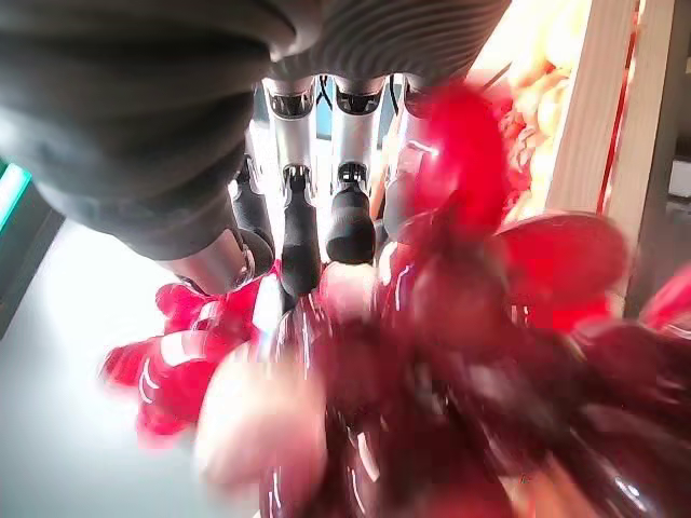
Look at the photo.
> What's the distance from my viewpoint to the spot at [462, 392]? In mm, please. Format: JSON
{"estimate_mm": 90}
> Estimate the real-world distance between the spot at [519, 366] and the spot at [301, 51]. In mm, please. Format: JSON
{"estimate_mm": 92}
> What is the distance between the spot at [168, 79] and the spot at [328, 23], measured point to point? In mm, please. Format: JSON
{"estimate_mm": 40}
